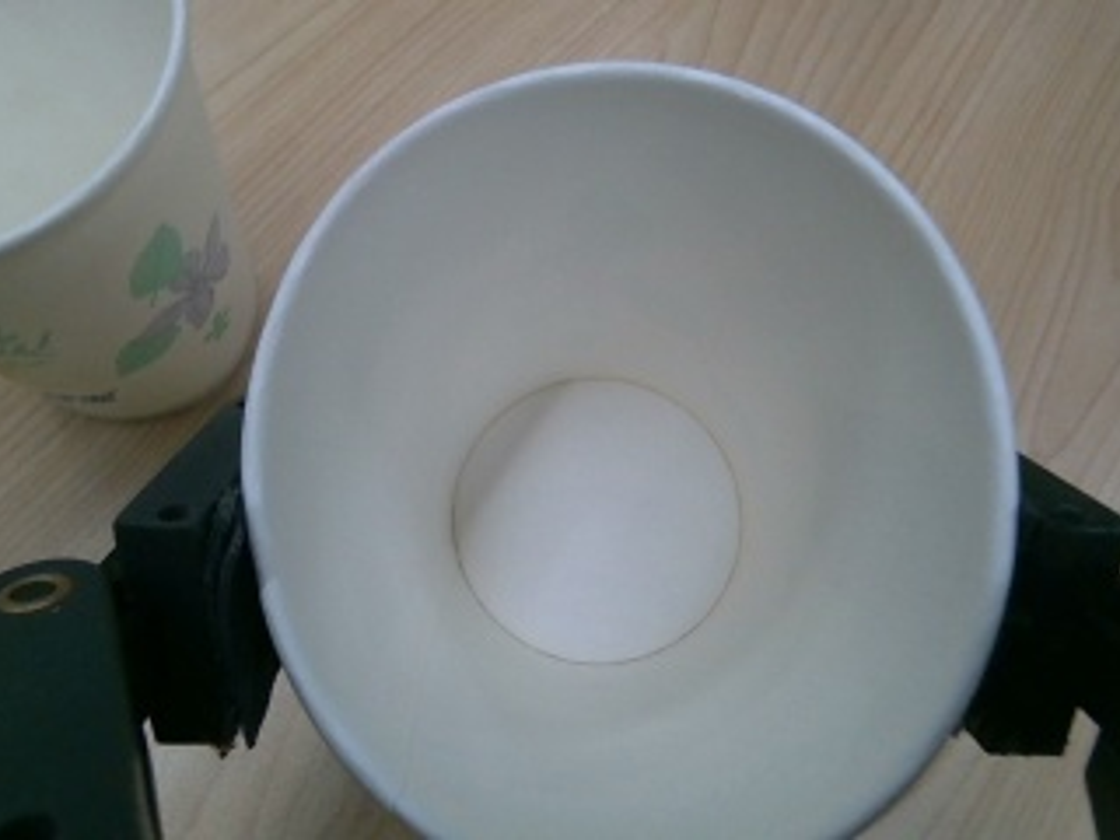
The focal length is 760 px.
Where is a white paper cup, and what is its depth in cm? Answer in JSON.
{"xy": [635, 463], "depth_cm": 13.4}
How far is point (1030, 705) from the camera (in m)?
0.07
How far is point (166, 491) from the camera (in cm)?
7.3
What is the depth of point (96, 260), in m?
0.10
